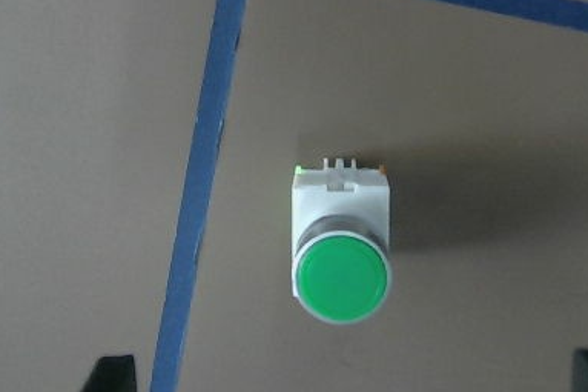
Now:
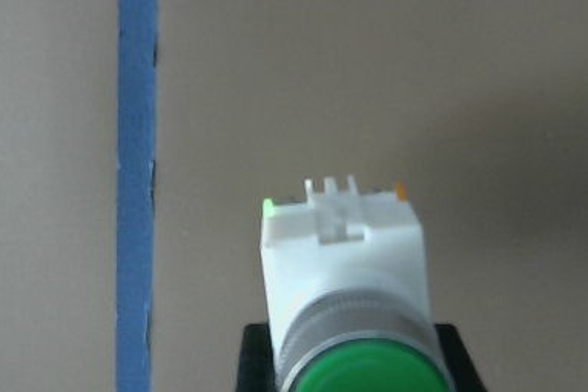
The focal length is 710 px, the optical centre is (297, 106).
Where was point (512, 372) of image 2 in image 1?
[468, 323]
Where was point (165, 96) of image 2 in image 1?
[239, 73]
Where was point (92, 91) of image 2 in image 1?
[187, 62]
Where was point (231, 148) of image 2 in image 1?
[281, 119]
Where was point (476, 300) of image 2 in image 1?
[449, 262]
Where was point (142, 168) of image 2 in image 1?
[213, 124]
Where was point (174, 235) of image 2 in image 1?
[228, 179]
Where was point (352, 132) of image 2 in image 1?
[373, 120]
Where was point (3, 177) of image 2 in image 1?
[110, 117]
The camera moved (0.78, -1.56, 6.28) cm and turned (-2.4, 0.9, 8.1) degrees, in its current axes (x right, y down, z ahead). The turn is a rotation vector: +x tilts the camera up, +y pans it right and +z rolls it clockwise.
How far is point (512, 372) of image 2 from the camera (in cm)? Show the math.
In image 1: (468, 323)
Lens distortion: small
With the camera's turn undone = (468, 323) rotated by (2.4, -0.9, -8.1) degrees = (481, 265)
Shift in y = 265 − 372 = -107 px
Pixels from centre = 265 − 106 = 159 px
Depth = (focal length × move down − pixels from centre × move ahead) ÷ shift = (710 × (-1.56) − 159 × 6.28) ÷ (-107) = (-1107.6 − 998.52) ÷ (-107) = -2106.12 ÷ (-107) = 19.7 cm
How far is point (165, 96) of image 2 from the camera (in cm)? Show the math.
In image 1: (239, 73)
Lens distortion: small
With the camera's turn undone = (239, 73) rotated by (2.4, -0.9, -8.1) degrees = (221, 52)
Shift in x = 221 − 165 = 56 px
Pixels from centre = 221 − 297 = -76 px
Depth = (focal length × move right − pixels from centre × move ahead) ÷ shift = (710 × 0.78 − (-76) × 6.28) ÷ 56 = (553.8 − (-477.28)) ÷ 56 = 1031.08 ÷ 56 = 18.4 cm
